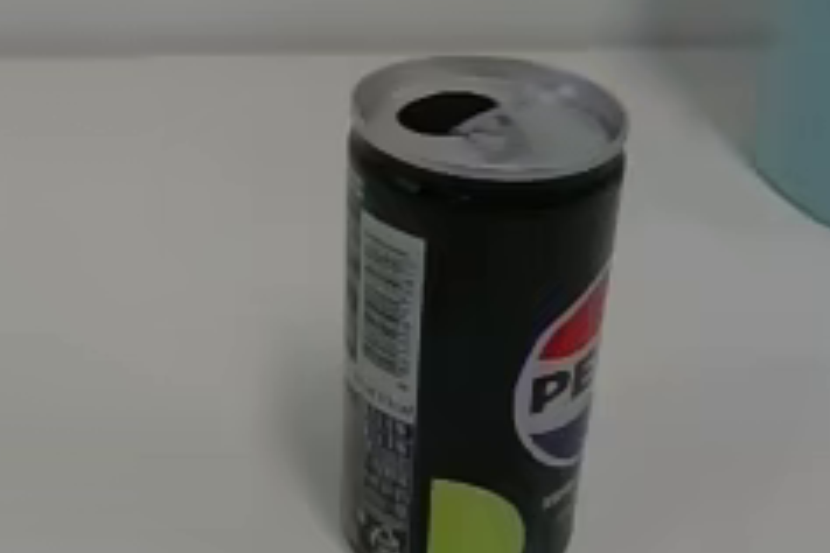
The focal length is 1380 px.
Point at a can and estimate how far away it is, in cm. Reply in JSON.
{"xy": [478, 232], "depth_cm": 24.5}
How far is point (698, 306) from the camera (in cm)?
40.4
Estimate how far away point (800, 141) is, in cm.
45.5
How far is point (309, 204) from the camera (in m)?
0.44
